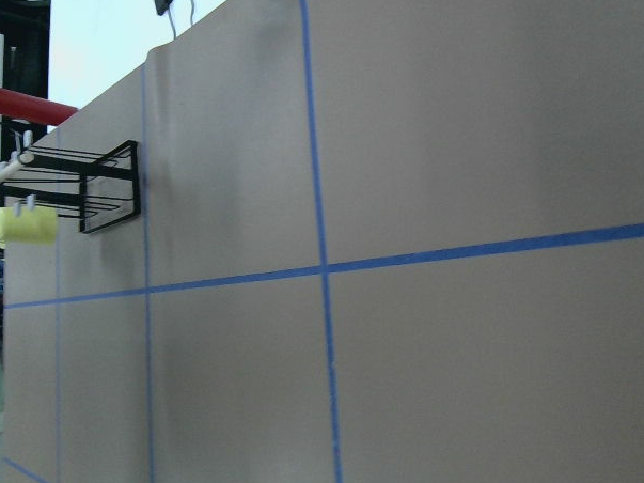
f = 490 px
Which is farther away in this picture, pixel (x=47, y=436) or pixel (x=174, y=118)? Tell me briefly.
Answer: Pixel (x=47, y=436).
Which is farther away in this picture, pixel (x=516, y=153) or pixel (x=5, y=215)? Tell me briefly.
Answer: Pixel (x=5, y=215).
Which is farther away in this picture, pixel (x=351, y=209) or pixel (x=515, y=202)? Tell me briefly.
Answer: Pixel (x=351, y=209).
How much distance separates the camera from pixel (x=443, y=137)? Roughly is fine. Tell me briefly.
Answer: 18 in.
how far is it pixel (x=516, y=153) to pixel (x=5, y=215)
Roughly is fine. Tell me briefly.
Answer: Straight line: 32 in.
